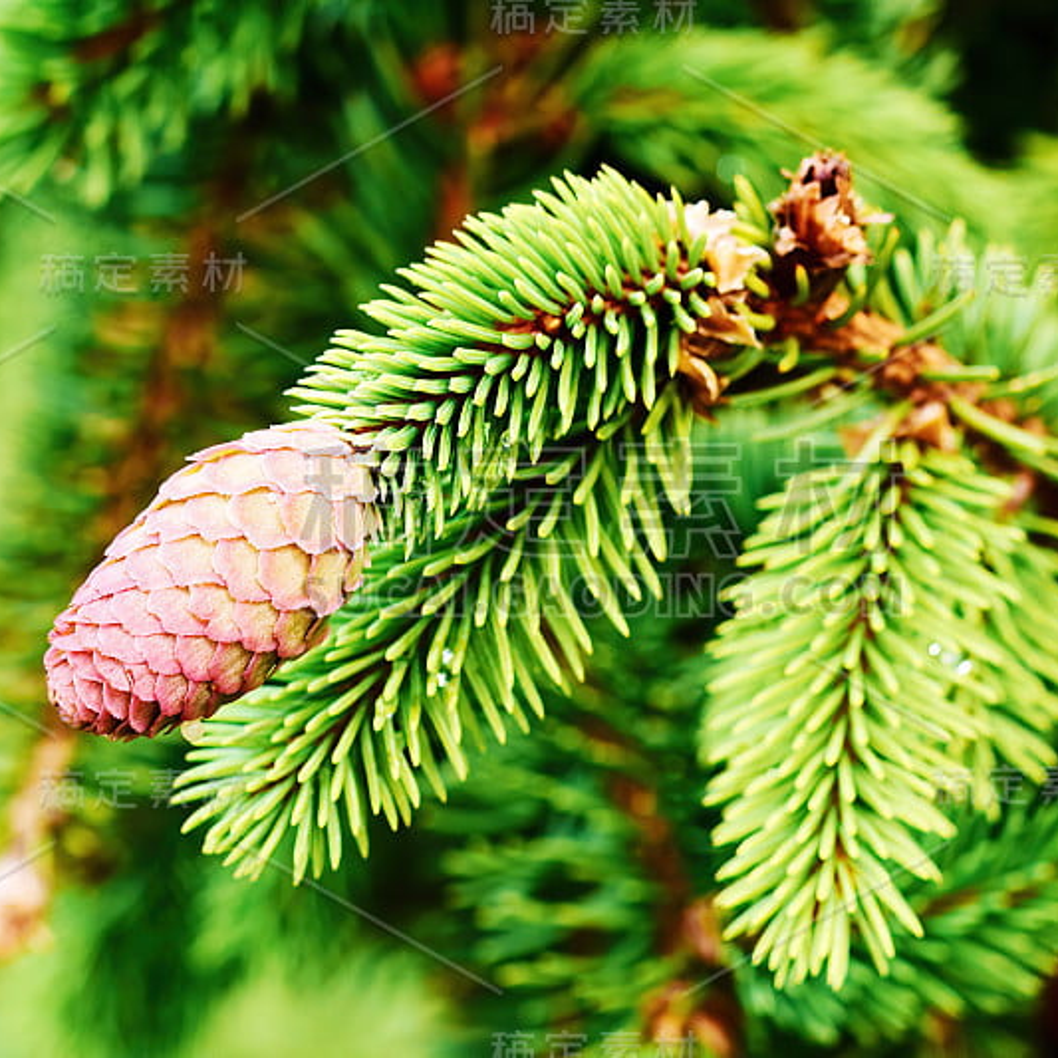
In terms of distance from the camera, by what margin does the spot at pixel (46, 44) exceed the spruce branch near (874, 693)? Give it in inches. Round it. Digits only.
2

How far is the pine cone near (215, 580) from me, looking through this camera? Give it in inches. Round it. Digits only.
8

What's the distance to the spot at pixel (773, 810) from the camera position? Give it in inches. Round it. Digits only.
9

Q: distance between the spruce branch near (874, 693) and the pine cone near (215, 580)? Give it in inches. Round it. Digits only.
3

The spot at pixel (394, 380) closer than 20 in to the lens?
Yes.

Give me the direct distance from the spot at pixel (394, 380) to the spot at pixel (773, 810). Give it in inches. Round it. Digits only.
3

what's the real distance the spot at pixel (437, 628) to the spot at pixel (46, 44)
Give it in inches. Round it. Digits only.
5

